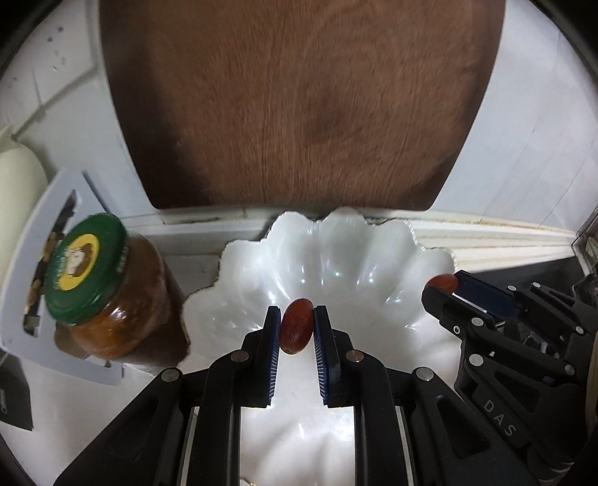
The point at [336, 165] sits 6.3 in from the camera.
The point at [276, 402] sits 7.1 in from the camera.
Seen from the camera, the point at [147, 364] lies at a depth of 6.2 in.
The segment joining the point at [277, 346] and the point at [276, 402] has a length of 5.0 in.
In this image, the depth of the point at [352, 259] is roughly 9.7 in.
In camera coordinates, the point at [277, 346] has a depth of 3.8 in.
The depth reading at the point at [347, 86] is 4.3 in.
